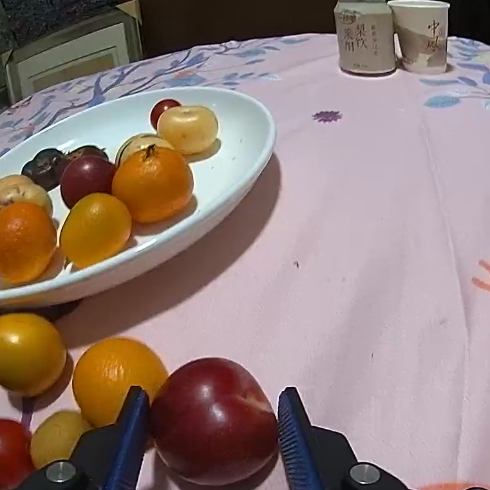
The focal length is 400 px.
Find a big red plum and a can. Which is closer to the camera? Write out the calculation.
Big red plum: pixel (214, 419), depth ~ 10.7 cm
Can: pixel (366, 33), depth ~ 32.4 cm
Comparison: 10.7 < 32.4
Answer: big red plum
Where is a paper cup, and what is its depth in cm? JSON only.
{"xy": [423, 36], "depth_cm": 31.3}
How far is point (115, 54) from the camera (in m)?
1.181
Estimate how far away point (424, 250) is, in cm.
17.3
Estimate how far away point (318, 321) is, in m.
0.162
